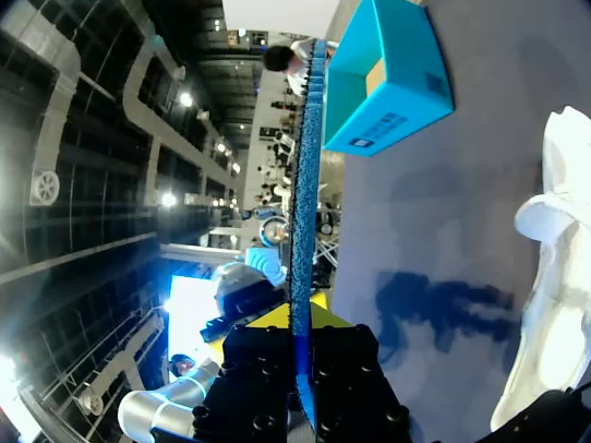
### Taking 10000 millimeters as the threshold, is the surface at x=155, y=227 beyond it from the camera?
no

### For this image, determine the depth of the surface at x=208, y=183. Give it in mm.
7541 millimeters

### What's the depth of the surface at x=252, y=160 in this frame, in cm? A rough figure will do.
730 centimeters

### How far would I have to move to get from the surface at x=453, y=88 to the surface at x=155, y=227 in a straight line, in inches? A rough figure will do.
282 inches

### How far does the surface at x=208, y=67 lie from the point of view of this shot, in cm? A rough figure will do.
645 centimeters

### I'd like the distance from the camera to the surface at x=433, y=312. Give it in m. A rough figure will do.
0.32 meters

